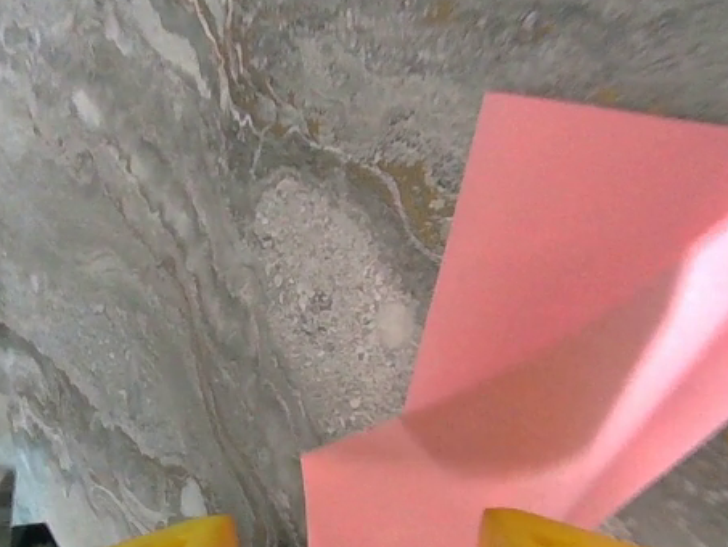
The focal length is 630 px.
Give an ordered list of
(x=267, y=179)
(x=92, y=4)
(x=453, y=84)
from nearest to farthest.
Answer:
(x=453, y=84) → (x=267, y=179) → (x=92, y=4)

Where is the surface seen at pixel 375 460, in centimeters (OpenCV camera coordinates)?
(0.3, 5.0, 16.5)

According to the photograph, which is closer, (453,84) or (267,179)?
(453,84)

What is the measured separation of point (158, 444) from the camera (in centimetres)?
25.1

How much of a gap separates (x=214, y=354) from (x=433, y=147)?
0.11 m

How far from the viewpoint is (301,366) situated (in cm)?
18.6

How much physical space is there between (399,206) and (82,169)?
19.4cm

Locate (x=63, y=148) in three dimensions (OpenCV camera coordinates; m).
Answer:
(-0.146, -0.060, 0.304)

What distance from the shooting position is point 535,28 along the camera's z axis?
5.11 inches

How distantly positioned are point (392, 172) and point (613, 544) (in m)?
0.10

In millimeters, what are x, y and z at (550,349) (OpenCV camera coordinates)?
(38, 16, 129)

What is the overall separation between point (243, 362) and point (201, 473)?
0.05 m

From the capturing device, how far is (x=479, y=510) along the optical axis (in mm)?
142

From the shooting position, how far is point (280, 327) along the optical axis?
0.629 ft

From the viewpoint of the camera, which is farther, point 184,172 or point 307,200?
point 184,172

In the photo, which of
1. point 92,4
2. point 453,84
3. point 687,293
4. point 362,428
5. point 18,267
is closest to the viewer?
point 687,293

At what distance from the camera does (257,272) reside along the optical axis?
19.8 centimetres

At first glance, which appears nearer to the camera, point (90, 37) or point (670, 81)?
point (670, 81)

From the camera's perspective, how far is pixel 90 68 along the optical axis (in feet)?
0.91

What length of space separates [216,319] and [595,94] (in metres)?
0.14

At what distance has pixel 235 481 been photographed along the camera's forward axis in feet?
0.70

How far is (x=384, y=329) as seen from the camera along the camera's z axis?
0.16 metres

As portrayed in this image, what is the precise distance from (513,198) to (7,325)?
0.35m
